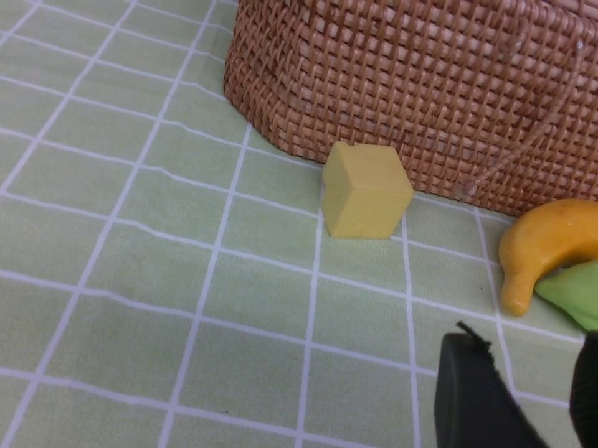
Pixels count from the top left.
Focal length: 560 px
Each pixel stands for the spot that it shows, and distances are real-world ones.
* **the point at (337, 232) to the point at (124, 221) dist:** 10.5 cm
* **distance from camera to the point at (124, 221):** 25.9 cm
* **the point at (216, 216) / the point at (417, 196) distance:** 12.9 cm
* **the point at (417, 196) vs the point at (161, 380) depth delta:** 13.0 cm
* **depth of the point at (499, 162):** 30.0 cm
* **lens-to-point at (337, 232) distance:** 29.0 cm
